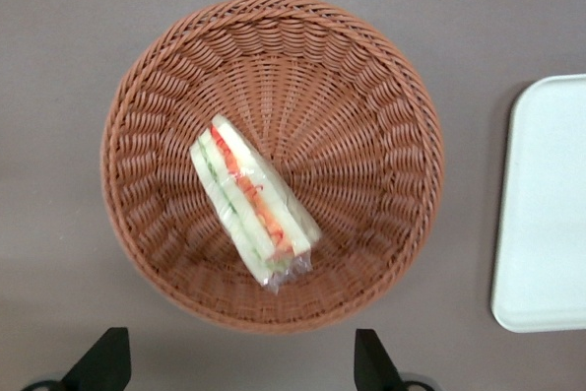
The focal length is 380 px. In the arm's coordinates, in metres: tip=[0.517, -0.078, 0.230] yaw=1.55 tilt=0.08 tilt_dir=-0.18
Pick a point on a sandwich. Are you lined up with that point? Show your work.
Sandwich: at (252, 208)
Going straight down, the gripper lands at: (257, 247)
Offset right in the picture ≈ -0.003 m
Offset up in the picture ≈ 0.024 m
Picture right, in the arm's axes = (cos(yaw), sin(yaw)) = (cos(1.55), sin(1.55)) = (0.021, 1.000)
Picture up, in the arm's axes = (-sin(yaw), cos(yaw)) = (-1.000, 0.021)
Move = offset right × picture right + offset up × picture up = -0.003 × (0.021, 1.000) + 0.024 × (-1.000, 0.021) = (-0.024, -0.002) m
New position = tip + move = (0.517, -0.078) + (-0.024, -0.002) = (0.493, -0.080) m
Distance to move = √((-0.024)² + (-0.002)²) = 0.024 m
Lined up (within 0.02 m)? 0.024 ≥ 0.02, so no
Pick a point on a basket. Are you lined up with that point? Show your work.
Basket: at (154, 118)
Going straight down, the gripper lands at: (257, 247)
Offset right in the picture ≈ -0.095 m
Offset up in the picture ≈ 0.090 m
Picture right, in the arm's axes = (cos(yaw), sin(yaw)) = (cos(1.55), sin(1.55)) = (0.021, 1.000)
Picture up, in the arm's axes = (-sin(yaw), cos(yaw)) = (-1.000, 0.021)
Move = offset right × picture right + offset up × picture up = -0.095 × (0.021, 1.000) + 0.090 × (-1.000, 0.021) = (-0.092, -0.093) m
New position = tip + move = (0.517, -0.078) + (-0.092, -0.093) = (0.425, -0.171) m
Distance to move = √((-0.092)² + (-0.093)²) = 0.131 m
Lined up (within 0.02 m)? 0.131 ≥ 0.02, so no
